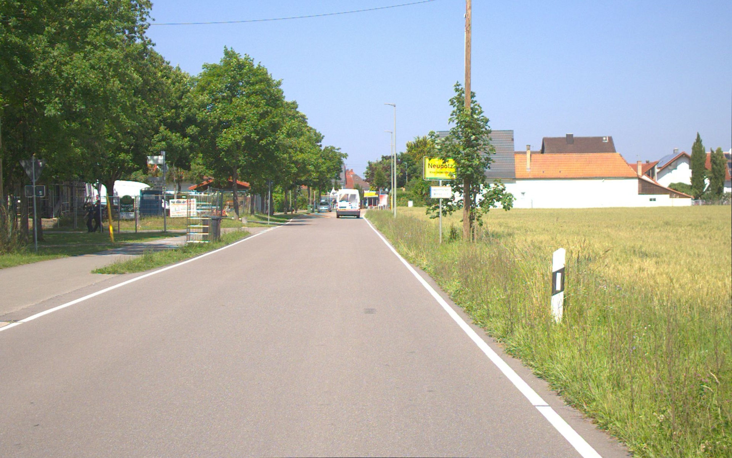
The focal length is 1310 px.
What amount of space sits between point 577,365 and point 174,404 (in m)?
3.26

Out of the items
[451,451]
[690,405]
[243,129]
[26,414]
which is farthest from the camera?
[243,129]

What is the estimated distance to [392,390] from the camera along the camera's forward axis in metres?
10.9

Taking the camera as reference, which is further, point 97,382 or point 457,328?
point 457,328

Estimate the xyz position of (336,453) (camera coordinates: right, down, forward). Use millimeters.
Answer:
(-170, 1413, 8096)

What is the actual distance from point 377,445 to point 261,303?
11.5m

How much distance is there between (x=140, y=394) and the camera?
10.6 meters

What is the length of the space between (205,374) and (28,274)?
16.6 metres

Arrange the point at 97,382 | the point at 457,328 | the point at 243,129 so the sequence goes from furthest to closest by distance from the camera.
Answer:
1. the point at 243,129
2. the point at 457,328
3. the point at 97,382

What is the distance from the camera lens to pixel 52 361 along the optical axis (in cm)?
1271

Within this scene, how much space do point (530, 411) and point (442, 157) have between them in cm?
2788

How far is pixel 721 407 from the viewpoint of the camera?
7787 mm

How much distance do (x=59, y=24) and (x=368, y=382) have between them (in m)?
33.4

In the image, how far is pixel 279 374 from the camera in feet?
38.8

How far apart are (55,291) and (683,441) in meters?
16.5

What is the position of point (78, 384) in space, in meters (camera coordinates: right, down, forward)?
(-2.42, 1.35, 11.07)

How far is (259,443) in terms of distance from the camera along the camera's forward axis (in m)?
8.34

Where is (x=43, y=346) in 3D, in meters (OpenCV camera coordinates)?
(-3.45, 1.30, 14.05)

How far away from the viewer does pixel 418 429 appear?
8940 mm

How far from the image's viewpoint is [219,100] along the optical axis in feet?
253

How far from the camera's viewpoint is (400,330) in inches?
625

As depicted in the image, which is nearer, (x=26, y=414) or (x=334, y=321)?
(x=26, y=414)

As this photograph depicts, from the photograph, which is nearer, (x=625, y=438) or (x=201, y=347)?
(x=625, y=438)
